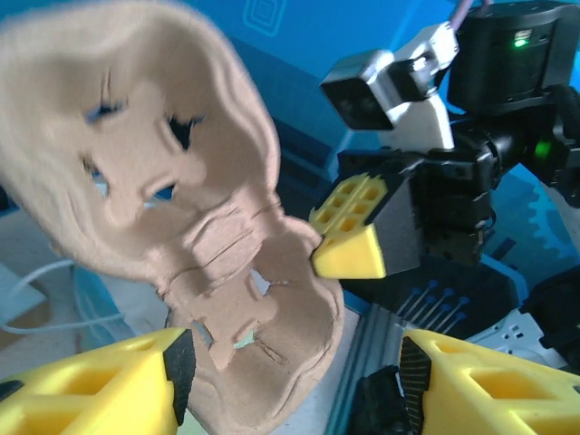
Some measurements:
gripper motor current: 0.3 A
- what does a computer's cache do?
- it keeps frequently used data close at hand so it can be fetched faster.
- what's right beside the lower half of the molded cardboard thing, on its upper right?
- the yellow tip of another robot gripper is right beside it.
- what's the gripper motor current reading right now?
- 0.3 A
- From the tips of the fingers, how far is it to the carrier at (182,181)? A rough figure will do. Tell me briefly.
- It's 12 cm.
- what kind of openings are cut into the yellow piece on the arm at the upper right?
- a grid of small holes
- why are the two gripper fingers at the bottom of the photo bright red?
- they aren't red, they're yellow with black ridged pads.
